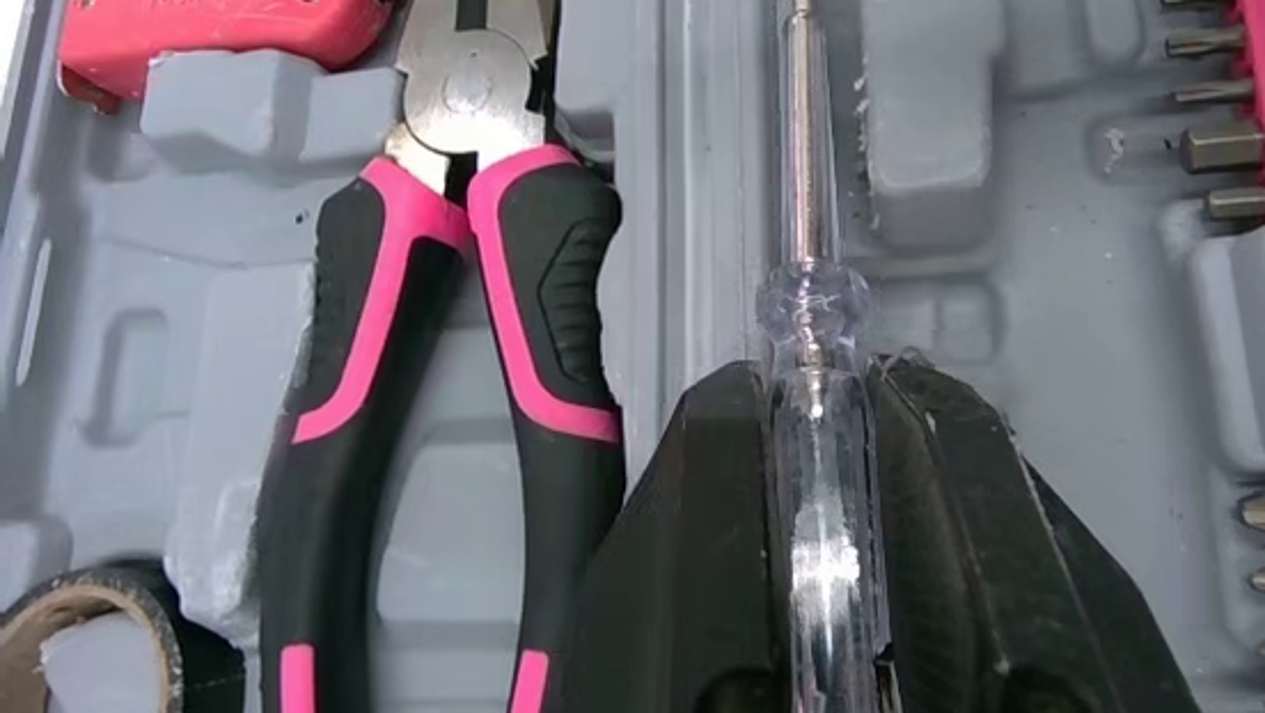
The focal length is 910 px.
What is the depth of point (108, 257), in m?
0.154
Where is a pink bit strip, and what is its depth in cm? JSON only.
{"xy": [583, 420], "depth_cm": 12.0}
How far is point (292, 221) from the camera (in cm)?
14.8
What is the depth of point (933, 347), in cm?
11.9
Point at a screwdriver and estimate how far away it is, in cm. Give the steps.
Position in the image: (812, 299)
Edge pixels: (769, 374), (865, 369)
Size in pixels = √((865 − 769)² + (374 − 369)²) = 96 px
True size ≈ 1.0 cm
Distance from the camera = focal length × true size / size in pixels = 910 × 1.0 / 96 = 9.5 cm
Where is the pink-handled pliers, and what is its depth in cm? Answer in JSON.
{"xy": [475, 168], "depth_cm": 14.0}
